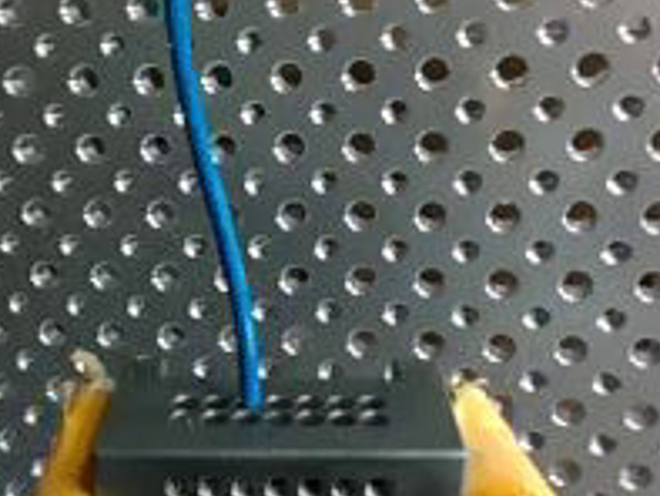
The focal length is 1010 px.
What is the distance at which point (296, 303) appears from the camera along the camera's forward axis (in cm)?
30.2

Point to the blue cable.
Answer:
(209, 192)

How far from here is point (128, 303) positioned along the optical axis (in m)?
0.310

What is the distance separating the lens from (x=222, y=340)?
31.1 cm

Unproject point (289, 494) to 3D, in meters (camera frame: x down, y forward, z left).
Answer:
(0.027, 0.110, 0.004)

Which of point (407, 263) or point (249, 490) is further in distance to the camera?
point (407, 263)

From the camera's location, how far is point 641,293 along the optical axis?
0.289m

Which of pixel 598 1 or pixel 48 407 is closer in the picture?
pixel 598 1

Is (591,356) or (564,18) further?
(591,356)

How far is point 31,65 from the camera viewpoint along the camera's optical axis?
291mm

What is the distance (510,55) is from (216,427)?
18.7 cm

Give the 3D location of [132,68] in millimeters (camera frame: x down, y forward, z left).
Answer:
(-51, 287, 56)

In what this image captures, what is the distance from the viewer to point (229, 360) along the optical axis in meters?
0.311

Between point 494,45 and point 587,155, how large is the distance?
4.0 cm

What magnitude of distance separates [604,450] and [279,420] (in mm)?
213

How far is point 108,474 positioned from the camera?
109 millimetres

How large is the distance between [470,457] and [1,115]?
0.224m

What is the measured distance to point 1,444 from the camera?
1.096 feet

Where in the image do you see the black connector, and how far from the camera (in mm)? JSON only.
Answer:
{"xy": [269, 437], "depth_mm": 111}
